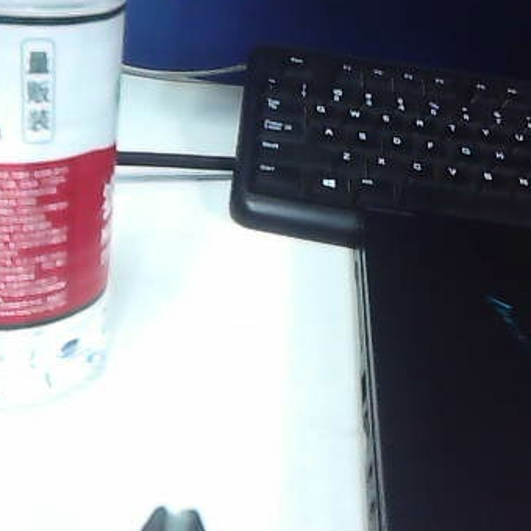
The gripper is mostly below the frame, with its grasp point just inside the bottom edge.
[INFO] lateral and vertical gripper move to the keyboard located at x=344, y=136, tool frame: Right: 6 cm, down: 6 cm
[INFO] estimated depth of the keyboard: 39 cm
